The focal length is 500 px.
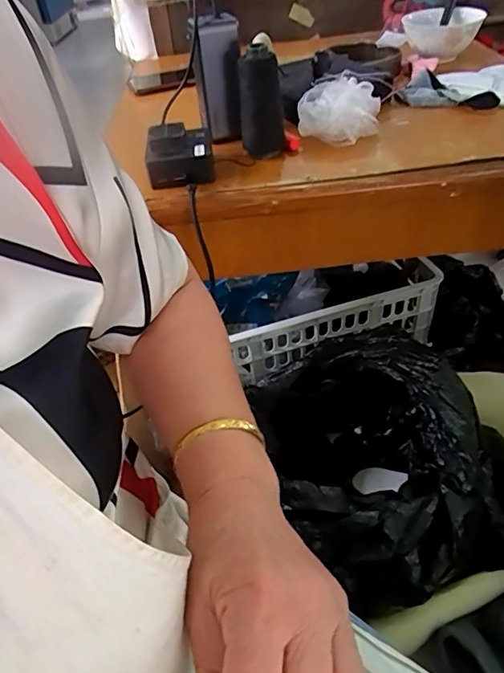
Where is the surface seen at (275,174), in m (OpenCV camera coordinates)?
(0.026, -0.178, 0.556)

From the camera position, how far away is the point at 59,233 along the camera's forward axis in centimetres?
21.6

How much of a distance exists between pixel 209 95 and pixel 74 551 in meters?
0.553

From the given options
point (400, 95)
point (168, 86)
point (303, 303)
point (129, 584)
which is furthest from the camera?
point (168, 86)

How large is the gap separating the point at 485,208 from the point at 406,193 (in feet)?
0.326

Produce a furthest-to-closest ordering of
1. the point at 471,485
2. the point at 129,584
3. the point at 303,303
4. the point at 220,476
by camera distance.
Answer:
the point at 303,303 → the point at 471,485 → the point at 220,476 → the point at 129,584

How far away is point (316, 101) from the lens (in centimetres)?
59.8

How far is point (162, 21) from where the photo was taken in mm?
979

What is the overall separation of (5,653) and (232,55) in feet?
1.947

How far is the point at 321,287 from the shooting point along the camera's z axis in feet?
3.104

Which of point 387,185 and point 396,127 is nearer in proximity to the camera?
point 387,185

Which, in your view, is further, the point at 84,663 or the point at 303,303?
the point at 303,303

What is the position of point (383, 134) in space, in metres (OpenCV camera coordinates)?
(0.162, -0.249, 0.622)

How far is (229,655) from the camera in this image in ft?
0.677

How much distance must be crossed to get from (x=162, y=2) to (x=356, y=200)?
697 mm

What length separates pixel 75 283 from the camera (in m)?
0.232

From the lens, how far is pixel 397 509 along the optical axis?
563 millimetres

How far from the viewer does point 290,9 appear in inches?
40.80

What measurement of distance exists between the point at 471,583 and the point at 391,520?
21.4cm

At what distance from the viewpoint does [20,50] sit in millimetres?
206

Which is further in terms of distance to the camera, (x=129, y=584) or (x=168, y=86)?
(x=168, y=86)

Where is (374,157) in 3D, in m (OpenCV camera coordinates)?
(0.138, -0.202, 0.570)

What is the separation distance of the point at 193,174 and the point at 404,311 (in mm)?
528
